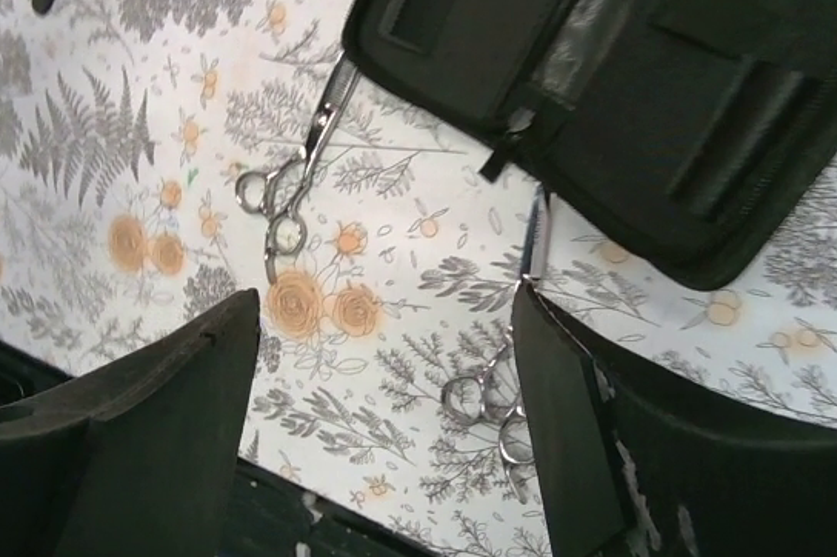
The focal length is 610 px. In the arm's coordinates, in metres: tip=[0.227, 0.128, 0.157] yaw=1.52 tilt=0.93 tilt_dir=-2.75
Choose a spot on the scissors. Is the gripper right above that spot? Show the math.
Scissors: at (262, 183)
Going straight down, the gripper lands at: (546, 251)
Offset right in the picture ≈ -0.166 m
Offset up in the picture ≈ 0.031 m
Picture right, in the arm's axes = (cos(yaw), sin(yaw)) = (cos(1.52), sin(1.52)) = (0.051, 0.999)
Picture up, in the arm's axes = (-sin(yaw), cos(yaw)) = (-0.999, 0.051)
Move = offset right × picture right + offset up × picture up = -0.166 × (0.051, 0.999) + 0.031 × (-0.999, 0.051) = (-0.039, -0.164) m
Goal = tip + move = (0.227, 0.128) + (-0.039, -0.164) = (0.188, -0.036) m
Distance to move = √((-0.039)² + (-0.164)²) = 0.169 m
Lined up (within 0.02 m)? 0.169 ≥ 0.02, so no
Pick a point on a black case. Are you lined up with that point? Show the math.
Black case: at (648, 22)
Going straight down, the gripper lands at: (546, 251)
Offset right in the picture ≈ 0.042 m
Offset up in the picture ≈ 0.092 m
Picture right, in the arm's axes = (cos(yaw), sin(yaw)) = (cos(1.52), sin(1.52)) = (0.051, 0.999)
Picture up, in the arm's axes = (-sin(yaw), cos(yaw)) = (-0.999, 0.051)
Move = offset right × picture right + offset up × picture up = 0.042 × (0.051, 0.999) + 0.092 × (-0.999, 0.051) = (-0.090, 0.047) m
Goal = tip + move = (0.227, 0.128) + (-0.090, 0.047) = (0.137, 0.175) m
Distance to move = √((-0.090)² + 0.047²) = 0.102 m
Lined up (within 0.02 m)? 0.102 ≥ 0.02, so no
